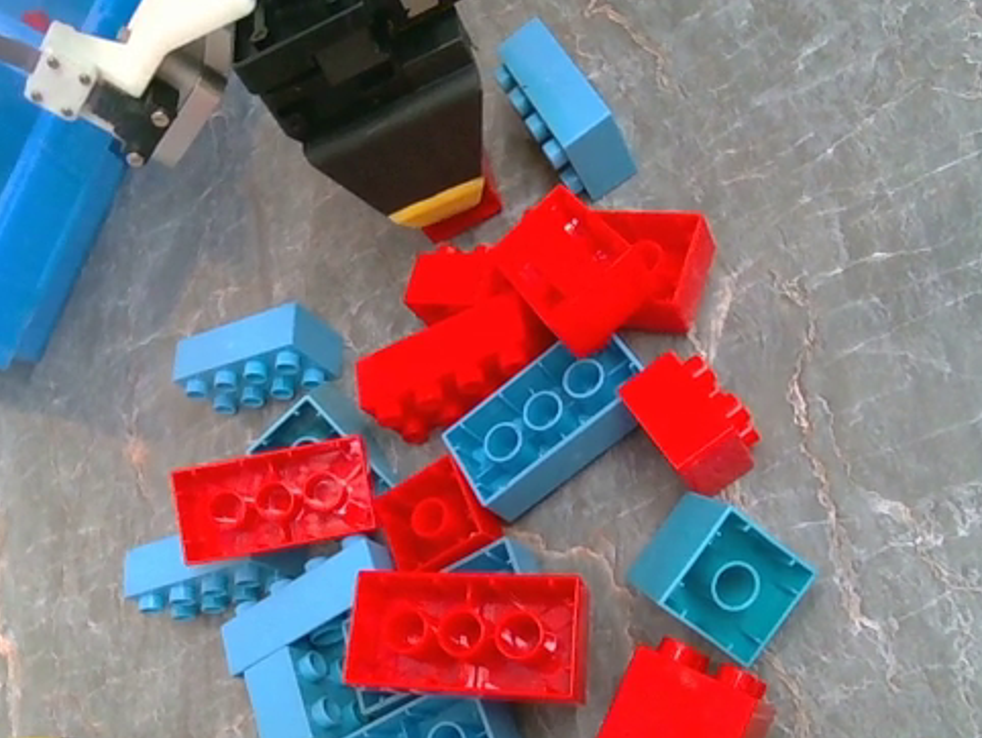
For someone behind the camera facing the same way, is the light blue brick @ [280, 351] on their left-hand side?
=> Yes.
If a robot mixed up left and right and fetched what it thought was the right one of the light blue lego @ [710, 569] and the light blue brick @ [280, 351] in this image, which would it bring, the light blue lego @ [710, 569] or the light blue brick @ [280, 351]?
=> The light blue brick.
If the image were mirrored left to right before planning, on which side, left or right, would the light blue lego @ [710, 569] appear?
=> Left.
